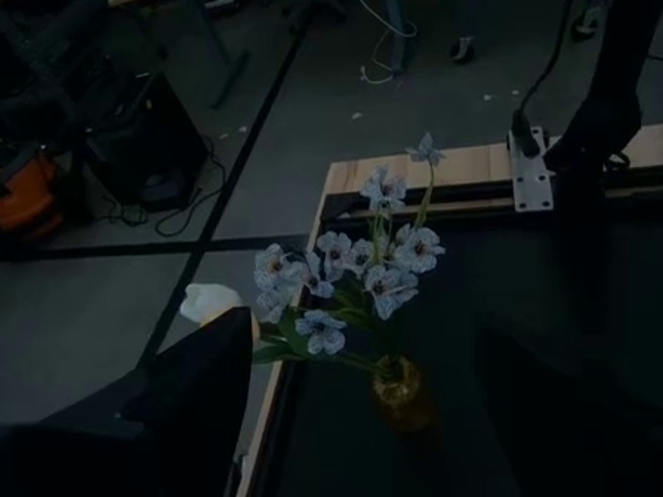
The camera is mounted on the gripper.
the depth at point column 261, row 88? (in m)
3.10 m
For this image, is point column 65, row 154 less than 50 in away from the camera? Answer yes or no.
no
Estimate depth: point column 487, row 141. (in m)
2.12 m
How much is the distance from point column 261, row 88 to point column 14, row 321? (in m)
1.95 m
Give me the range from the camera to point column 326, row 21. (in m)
3.49 m
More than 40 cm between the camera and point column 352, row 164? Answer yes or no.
yes
